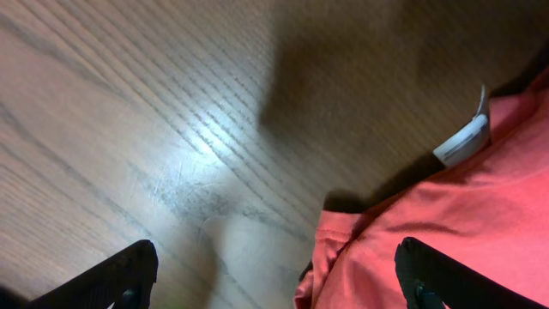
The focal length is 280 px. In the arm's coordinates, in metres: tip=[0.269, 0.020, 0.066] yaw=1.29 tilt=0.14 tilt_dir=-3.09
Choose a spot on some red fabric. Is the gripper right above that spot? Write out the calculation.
Red fabric: pixel (473, 211)
Spot straight below the gripper: (281, 170)
Gap right in the picture ≈ 0.109 m
Gap up in the picture ≈ -0.016 m
Picture right, in the arm's axes = (cos(yaw), sin(yaw)) = (cos(1.29), sin(1.29)) = (0.277, 0.961)
Picture up, in the arm's axes = (-sin(yaw), cos(yaw)) = (-0.961, 0.277)
Move = gap right * picture right + gap up * picture up = 0.109 * (0.277, 0.961) + (-0.016) * (-0.961, 0.277) = (0.046, 0.100) m
New position = tip + move = (0.269, 0.020) + (0.046, 0.100) = (0.315, 0.120) m
Distance to move = sqrt(0.046^2 + 0.100^2) = 0.110 m
Lined up (within 0.02 m)? 0.110 >= 0.02, so no
